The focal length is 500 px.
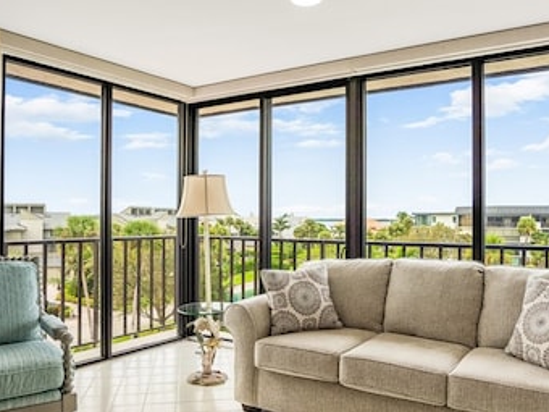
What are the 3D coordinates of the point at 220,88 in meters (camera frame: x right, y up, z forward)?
(-0.50, 1.09, 4.69)

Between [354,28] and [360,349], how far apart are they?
2.04 meters

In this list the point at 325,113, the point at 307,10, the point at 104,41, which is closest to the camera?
the point at 307,10

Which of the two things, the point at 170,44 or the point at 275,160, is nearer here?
the point at 170,44

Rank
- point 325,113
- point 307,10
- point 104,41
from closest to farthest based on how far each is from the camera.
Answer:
point 307,10, point 104,41, point 325,113

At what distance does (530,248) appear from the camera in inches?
141

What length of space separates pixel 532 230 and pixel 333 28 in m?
2.02

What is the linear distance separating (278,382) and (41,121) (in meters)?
2.62

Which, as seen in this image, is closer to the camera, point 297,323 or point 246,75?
point 297,323

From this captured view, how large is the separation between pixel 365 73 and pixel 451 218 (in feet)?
4.28

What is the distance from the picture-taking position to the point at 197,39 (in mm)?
3518

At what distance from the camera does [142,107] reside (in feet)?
15.1

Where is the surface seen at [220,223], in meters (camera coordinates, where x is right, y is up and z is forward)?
(-0.54, -0.18, 5.05)

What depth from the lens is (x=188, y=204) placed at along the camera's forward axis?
371cm

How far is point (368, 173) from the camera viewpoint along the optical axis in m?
4.03

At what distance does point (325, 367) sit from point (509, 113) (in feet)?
7.27

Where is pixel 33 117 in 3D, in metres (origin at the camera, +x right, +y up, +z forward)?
(-1.79, 0.66, 3.81)

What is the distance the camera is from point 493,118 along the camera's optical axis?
3504 mm

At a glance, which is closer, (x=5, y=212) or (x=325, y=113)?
(x=5, y=212)

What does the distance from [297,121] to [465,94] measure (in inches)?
57.0

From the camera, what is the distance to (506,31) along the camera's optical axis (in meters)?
3.26

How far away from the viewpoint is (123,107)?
442 cm

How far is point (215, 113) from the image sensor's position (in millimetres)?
4893
